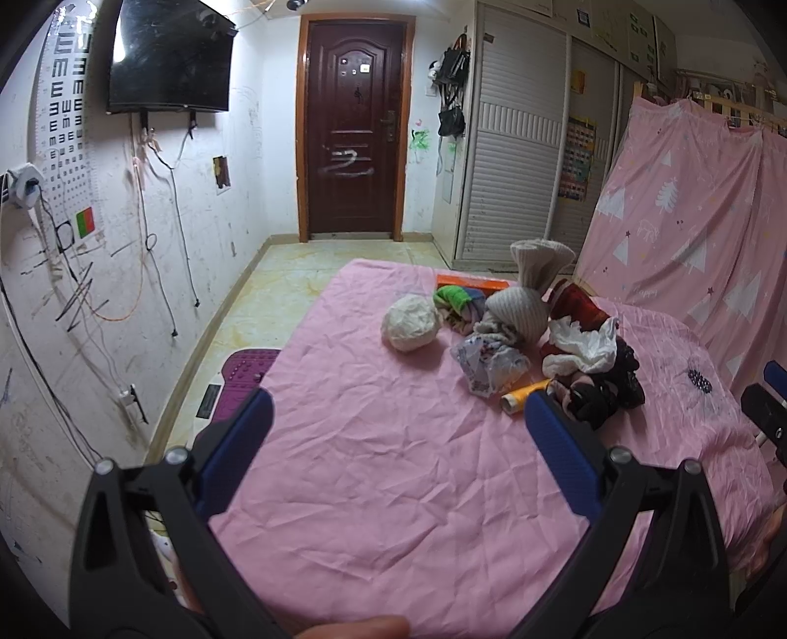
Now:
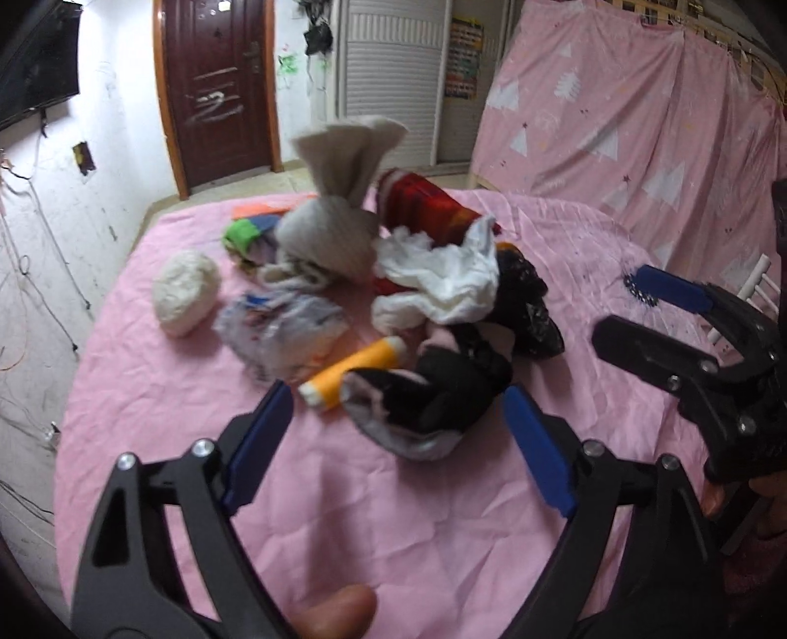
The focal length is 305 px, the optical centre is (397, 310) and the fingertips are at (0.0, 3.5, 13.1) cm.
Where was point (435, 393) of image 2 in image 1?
[585, 403]
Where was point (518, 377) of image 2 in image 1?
[616, 416]
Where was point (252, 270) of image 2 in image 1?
[457, 322]
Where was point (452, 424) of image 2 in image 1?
[591, 421]
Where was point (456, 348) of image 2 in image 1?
[593, 385]
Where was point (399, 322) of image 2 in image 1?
[560, 370]
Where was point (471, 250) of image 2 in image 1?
[604, 335]
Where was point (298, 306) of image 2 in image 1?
[503, 350]
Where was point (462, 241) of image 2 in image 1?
[599, 329]
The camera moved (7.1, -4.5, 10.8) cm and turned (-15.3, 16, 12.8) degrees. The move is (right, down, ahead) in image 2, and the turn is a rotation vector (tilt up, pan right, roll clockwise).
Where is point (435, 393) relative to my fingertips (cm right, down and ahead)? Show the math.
Match in image 1: (585, 403)
Lens distortion: too large to triangulate
Depth: about 11.5 cm
Right of the camera = (x - centre x) * depth / focal length = (435 - 397) * 11.5 / 305 = 1.4 cm
Down from the camera = (y - centre y) * depth / focal length = (393 - 310) * 11.5 / 305 = 3.1 cm
Offset = (right, down, depth) - fingertips = (1.4, 3.1, 11.5) - (0.0, 3.5, 13.1) = (1.4, -0.4, -1.6) cm
Is that point where the fingertips would close? yes
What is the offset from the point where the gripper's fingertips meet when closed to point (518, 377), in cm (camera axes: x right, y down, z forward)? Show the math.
Match in image 1: (616, 416)
Lens distortion: too large to triangulate
Depth: about 16.3 cm
Right of the camera: about 6.9 cm
Down from the camera: about 3.9 cm
Offset = (right, down, depth) - fingertips = (6.9, 3.9, 16.3) - (0.0, 3.5, 13.1) = (6.9, 0.4, 3.2) cm
Is that point where the fingertips would close? no
